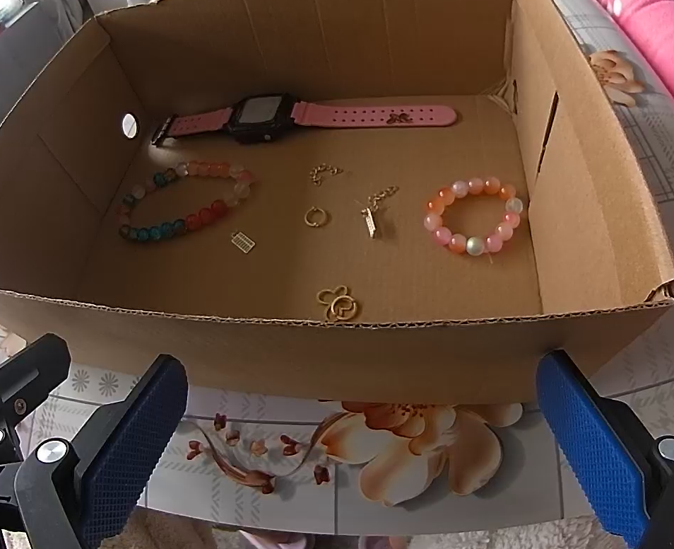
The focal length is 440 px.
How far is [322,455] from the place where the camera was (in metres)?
0.177

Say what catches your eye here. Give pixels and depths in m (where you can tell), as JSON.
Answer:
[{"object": "gold ring", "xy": [316, 216]}, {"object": "multicoloured bead bracelet", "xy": [187, 200]}, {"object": "pink-strapped watch", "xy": [268, 119], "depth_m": 0.268}, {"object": "open cardboard box", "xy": [282, 349], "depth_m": 0.113}, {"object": "small orange-pink bead bracelet", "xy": [477, 216]}]

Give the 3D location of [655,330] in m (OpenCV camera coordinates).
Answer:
(0.143, 0.029, 0.156)

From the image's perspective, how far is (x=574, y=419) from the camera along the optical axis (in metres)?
0.085

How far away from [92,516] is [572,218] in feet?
0.548

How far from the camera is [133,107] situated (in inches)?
11.27

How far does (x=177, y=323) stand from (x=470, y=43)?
9.24 inches

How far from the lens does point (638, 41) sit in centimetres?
26.4

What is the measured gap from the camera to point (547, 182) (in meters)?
0.174

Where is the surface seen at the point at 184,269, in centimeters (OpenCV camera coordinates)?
(-8.6, -0.2, 23.6)

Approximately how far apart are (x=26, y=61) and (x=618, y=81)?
67.04 inches

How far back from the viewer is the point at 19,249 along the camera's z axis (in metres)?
0.192

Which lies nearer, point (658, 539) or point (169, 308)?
point (658, 539)

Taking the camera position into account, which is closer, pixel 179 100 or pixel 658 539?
pixel 658 539

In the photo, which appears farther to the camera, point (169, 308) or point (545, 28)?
point (169, 308)

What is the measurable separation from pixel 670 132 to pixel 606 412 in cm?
22.0

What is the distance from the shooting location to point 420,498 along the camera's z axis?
0.161 m

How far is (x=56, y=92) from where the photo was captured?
0.677ft
